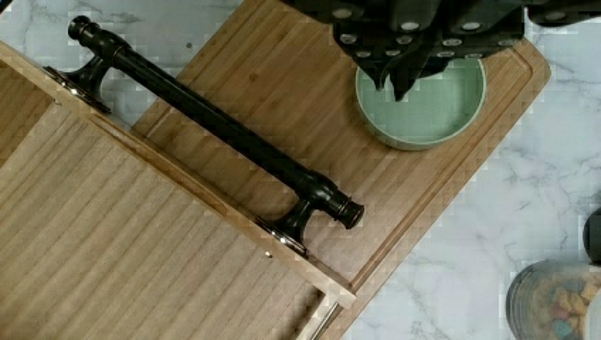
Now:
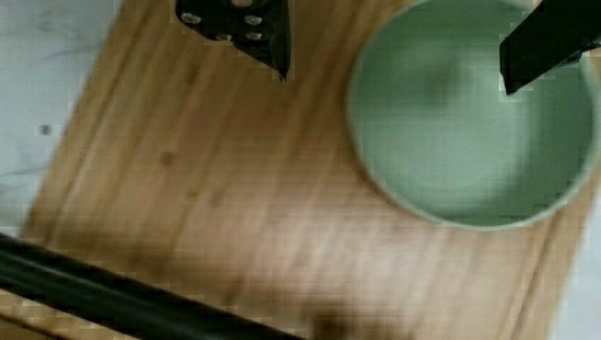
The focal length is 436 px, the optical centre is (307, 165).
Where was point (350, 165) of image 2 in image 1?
[352, 108]
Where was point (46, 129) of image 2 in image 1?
[189, 45]
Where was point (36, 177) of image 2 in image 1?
[178, 70]
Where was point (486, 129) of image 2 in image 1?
[433, 109]
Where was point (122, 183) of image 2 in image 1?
[226, 83]
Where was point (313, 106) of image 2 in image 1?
[342, 71]
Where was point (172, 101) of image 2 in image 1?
[265, 47]
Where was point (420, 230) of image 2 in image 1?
[380, 153]
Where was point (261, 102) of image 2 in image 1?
[314, 61]
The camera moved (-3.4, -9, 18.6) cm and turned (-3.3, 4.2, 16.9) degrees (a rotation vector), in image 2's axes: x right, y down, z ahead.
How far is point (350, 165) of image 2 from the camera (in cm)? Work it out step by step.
In image 1: (352, 108)
Lens distortion: small
Corrected for the turn = (352, 108) rotated by (3.3, -4.2, -16.9) degrees = (298, 77)
Shift in y = 77 - 165 = -88 px
Pixels from centre = 77 - 165 = -88 px
Depth = (focal length * move down - pixels from centre * move ahead) / shift = (436 * (-9) - (-88) * 18.6) / (-88) = (-3924 - (-1636.8)) / (-88) = -2287.2 / (-88) = 26.0 cm
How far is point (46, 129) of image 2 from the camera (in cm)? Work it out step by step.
In image 1: (189, 45)
Lens distortion: small
Corrected for the turn = (189, 45) rotated by (3.3, -4.2, -16.9) degrees = (117, 61)
Shift in x = 117 - 46 = 71 px
Pixels from centre = 117 - 307 = -190 px
Depth = (focal length * move right - pixels from centre * move ahead) / shift = (436 * (-3.4) - (-190) * 18.6) / 71 = (-1482.4 - (-3534)) / 71 = 2051.6 / 71 = 28.9 cm
